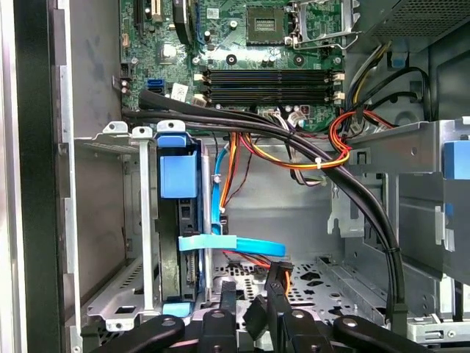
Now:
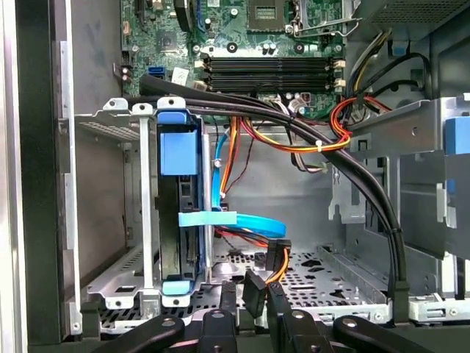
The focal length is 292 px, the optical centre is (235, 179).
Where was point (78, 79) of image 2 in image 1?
[78, 96]
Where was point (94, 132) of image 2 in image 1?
[93, 149]
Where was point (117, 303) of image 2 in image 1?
[118, 325]
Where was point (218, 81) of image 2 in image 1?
[217, 93]
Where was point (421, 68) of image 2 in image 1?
[420, 81]
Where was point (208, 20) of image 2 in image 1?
[207, 33]
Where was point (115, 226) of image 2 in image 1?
[115, 239]
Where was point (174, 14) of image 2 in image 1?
[173, 26]
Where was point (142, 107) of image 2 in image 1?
[141, 130]
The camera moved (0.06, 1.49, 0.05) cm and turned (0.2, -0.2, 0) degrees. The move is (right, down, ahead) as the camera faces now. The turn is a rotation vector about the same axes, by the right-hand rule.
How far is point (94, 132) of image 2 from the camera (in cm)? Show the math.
Same point in image 1: (93, 149)
Lens distortion: small
Without the rotation = (93, 149) rotated by (-0.2, 0.2, 0) degrees = (94, 150)
Shift in y = 150 - 132 = 18 px
Pixels from centre = 150 - 179 = -29 px
Depth = (focal length · move down - pixels from centre · move ahead) / shift = (292 · 1.49 - (-29) · 0.05) / 18 = (435.08 - (-1.45)) / 18 = 436.53 / 18 = 24.3 cm
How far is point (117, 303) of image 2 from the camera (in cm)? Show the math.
Same point in image 1: (118, 325)
Lens distortion: small
Without the rotation = (118, 325) rotated by (-0.2, 0.2, 0) degrees = (119, 326)
Shift in y = 326 - 303 = 23 px
Pixels from centre = 326 - 179 = 147 px
Depth = (focal length · move down - pixels from centre · move ahead) / shift = (292 · 1.49 - 147 · 0.05) / 23 = (435.08 - 7.35) / 23 = 427.73 / 23 = 18.6 cm
